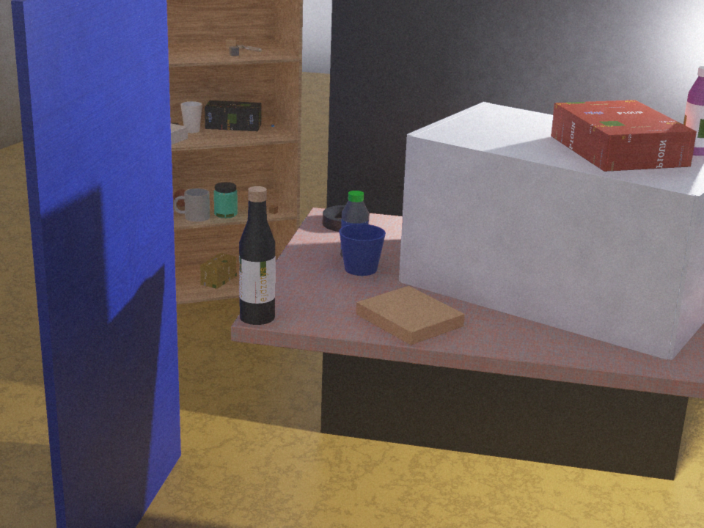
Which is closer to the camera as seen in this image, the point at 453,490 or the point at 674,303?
the point at 674,303

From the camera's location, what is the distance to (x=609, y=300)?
179.0 centimetres

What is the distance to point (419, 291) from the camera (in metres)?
1.92

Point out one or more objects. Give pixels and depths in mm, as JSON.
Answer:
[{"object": "box", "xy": [410, 314], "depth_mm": 1831}, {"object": "cup", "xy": [361, 248], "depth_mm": 2004}]

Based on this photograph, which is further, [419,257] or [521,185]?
[419,257]

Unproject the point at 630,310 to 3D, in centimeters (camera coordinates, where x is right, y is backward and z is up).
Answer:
(45.4, -177.4, -7.6)

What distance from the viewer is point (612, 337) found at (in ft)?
5.93

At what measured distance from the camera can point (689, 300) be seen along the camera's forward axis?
1767 mm

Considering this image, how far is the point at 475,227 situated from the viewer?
74.35 inches

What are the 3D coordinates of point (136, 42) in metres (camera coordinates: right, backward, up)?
(-0.423, -2.137, 0.434)

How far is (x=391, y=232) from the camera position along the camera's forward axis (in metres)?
2.25

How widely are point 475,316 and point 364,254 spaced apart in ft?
0.83

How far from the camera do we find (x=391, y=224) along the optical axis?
2.29 m

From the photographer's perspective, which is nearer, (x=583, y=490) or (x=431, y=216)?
(x=431, y=216)

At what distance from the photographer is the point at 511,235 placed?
1.85 m

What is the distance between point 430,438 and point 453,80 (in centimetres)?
92.4

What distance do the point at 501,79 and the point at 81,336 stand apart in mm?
1056

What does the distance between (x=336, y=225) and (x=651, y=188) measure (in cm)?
74.3
